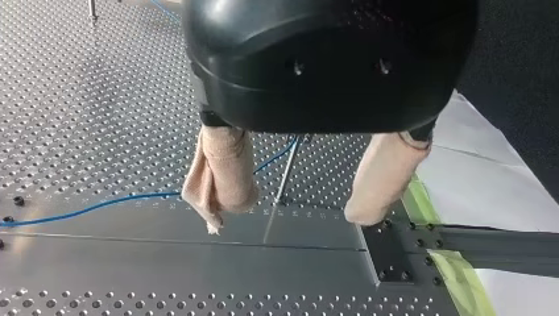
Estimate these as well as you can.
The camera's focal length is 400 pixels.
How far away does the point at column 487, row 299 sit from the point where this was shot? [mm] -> about 499 millimeters
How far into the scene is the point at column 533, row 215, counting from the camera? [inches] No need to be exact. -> about 27 inches
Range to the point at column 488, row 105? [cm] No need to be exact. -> about 93 centimeters
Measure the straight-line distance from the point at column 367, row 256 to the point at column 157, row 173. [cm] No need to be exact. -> about 30 centimeters
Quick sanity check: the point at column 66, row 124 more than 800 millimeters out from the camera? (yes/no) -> no
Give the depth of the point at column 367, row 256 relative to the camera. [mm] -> about 490 millimeters
